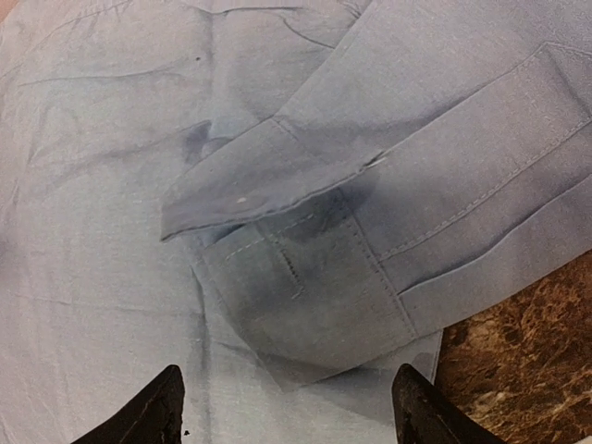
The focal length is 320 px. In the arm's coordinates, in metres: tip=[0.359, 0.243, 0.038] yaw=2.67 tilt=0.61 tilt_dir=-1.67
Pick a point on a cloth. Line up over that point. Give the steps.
Cloth: pixel (114, 87)
Where the gripper would land: (300, 366)
Error right in the picture ≈ -0.107 m
Error up in the picture ≈ 0.135 m
Picture right, in the arm's axes = (cos(yaw), sin(yaw)) = (cos(2.67), sin(2.67)) = (-0.891, 0.454)
Picture up, in the arm's axes = (-sin(yaw), cos(yaw)) = (-0.454, -0.891)
Move = error right × picture right + error up × picture up = -0.107 × (-0.891, 0.454) + 0.135 × (-0.454, -0.891) = (0.034, -0.169) m
Target = tip + move = (0.359, 0.243) + (0.034, -0.169) = (0.393, 0.074) m
Length of the move = √(0.034² + (-0.169)²) = 0.172 m
Lined up before moving (within 0.02 m)? 0.172 ≥ 0.02, so no
